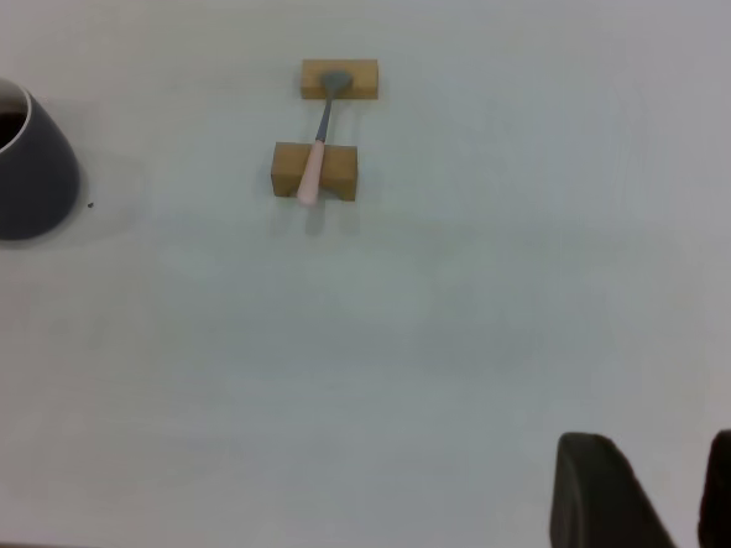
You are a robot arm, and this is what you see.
1. what depth is the spoon at
Roughly is fine. (Use "NOT_FOUND" if it's out of view.)
That's 57 cm.
2. What's the distance between the surface at (137, 400) and the surface at (348, 321)? Roughly is fine.
Estimated: 15 cm.
